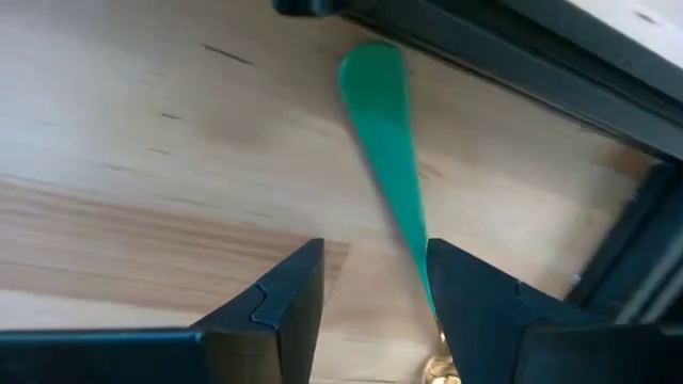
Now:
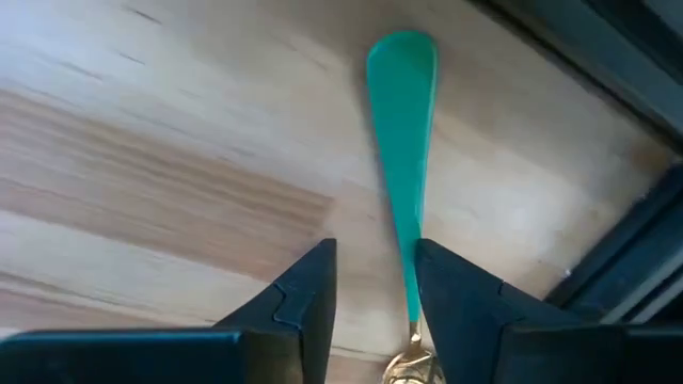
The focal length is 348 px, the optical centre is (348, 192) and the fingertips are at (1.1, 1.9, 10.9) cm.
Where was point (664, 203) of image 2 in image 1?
[651, 202]
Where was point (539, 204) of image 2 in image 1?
[536, 219]
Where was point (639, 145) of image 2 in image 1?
[616, 154]
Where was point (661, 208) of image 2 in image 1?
[650, 207]
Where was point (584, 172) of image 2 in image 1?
[571, 184]
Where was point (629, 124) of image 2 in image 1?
[603, 137]
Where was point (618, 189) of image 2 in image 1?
[606, 195]
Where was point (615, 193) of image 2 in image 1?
[604, 199]
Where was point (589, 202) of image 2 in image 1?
[582, 210]
